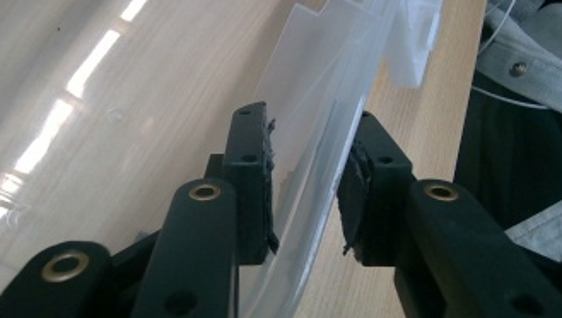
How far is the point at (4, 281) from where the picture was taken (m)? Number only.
0.138
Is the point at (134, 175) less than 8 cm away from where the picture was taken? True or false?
False
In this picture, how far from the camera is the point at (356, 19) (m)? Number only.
0.088
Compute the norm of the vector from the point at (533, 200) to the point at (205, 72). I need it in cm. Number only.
18.8
